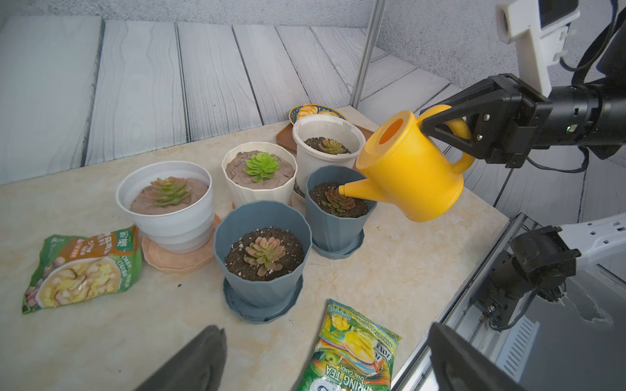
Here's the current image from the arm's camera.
The estimated depth of the soil at (238,266) from the camera is 33.3 cm.
Along the gripper's pointing direction, the blue pot at (257,215) lies ahead of the fingertips by 25.7 cm.
The horizontal offset in the image from the tool tip to the blue pot at (257,215) is 10.4 cm left.
